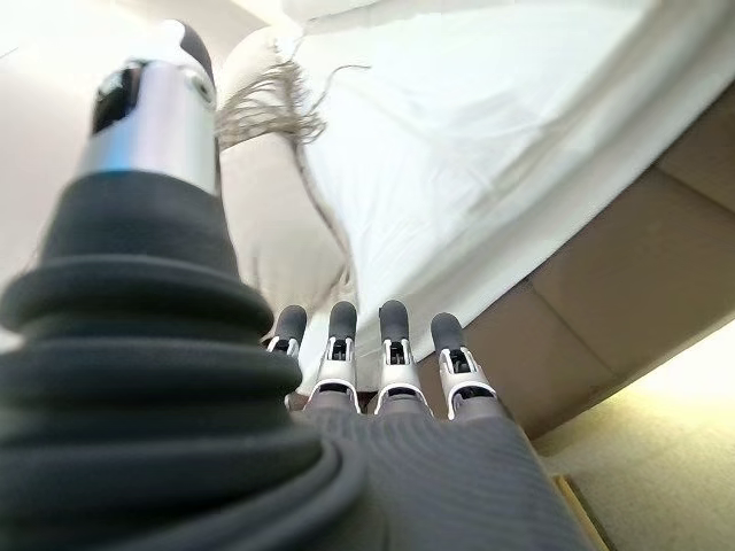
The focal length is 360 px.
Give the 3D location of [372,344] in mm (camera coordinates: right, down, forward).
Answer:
(47, 151, 582)

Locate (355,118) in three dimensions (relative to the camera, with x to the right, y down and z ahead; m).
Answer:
(0.024, -0.272, 0.731)

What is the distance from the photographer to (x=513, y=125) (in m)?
0.428

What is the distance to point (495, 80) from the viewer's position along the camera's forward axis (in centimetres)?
46.8

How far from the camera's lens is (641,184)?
0.442m

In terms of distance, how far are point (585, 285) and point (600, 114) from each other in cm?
20.5

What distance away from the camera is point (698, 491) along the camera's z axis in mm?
463

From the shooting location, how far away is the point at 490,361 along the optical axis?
530mm

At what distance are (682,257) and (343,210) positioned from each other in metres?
0.456

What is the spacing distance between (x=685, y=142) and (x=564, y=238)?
0.156 metres

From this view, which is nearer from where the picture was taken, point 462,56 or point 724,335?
point 724,335

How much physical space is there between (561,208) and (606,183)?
54 mm

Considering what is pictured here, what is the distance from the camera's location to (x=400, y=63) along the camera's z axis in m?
0.663

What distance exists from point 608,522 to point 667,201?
1.484 ft

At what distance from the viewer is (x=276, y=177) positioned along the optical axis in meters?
0.779

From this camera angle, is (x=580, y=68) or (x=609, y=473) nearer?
(x=580, y=68)

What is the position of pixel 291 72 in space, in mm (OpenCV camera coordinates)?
(-169, -578, 1168)

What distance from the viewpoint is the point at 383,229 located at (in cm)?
55.3

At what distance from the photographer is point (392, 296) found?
0.521 meters

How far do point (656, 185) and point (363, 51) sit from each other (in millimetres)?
608
